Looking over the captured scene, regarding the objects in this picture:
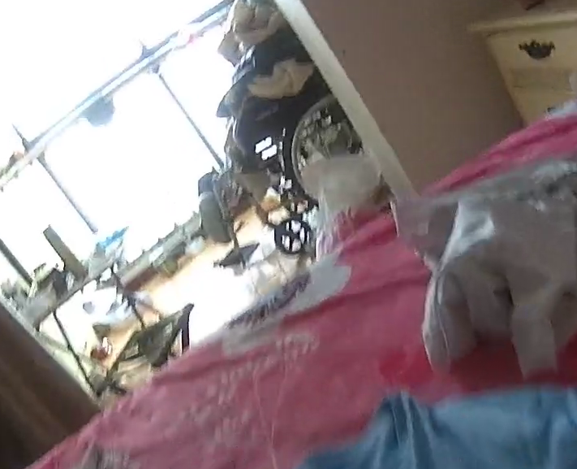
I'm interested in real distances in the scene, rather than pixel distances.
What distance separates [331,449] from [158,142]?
289.0 cm

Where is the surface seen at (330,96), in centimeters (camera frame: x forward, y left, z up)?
(200.0, -13.2, 46.5)

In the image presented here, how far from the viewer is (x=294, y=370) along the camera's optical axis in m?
0.644

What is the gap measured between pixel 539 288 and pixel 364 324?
23.6 cm

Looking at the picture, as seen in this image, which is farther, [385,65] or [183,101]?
[183,101]

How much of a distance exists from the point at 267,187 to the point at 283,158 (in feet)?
0.587

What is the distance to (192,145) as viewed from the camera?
3225mm

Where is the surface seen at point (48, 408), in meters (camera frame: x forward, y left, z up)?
(1.686, 0.740, -0.494)

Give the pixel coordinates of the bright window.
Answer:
[35, 54]

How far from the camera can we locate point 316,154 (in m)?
2.111

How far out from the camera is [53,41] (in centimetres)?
311.1

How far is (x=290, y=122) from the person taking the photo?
82.46 inches

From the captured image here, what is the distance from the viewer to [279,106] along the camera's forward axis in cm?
207.7

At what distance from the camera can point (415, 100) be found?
1672 mm

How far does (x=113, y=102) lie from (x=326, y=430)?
2.919m

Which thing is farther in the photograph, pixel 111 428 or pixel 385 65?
pixel 385 65

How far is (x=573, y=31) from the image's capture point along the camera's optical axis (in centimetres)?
112.2
